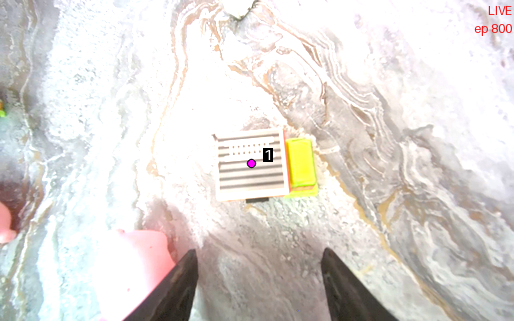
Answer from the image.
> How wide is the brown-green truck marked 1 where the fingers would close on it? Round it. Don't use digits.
Three centimetres.
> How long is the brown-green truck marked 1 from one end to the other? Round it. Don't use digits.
Four centimetres.
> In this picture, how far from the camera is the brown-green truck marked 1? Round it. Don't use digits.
Seven centimetres.
